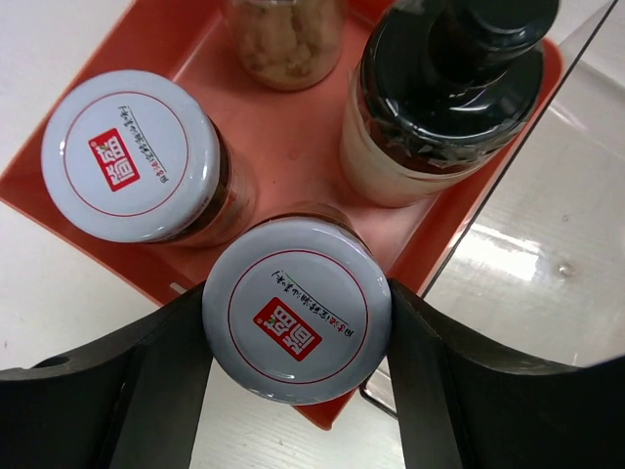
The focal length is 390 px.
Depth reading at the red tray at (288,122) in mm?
230
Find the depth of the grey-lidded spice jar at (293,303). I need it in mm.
118
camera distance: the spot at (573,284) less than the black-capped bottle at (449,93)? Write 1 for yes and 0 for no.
0
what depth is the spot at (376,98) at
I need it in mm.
122
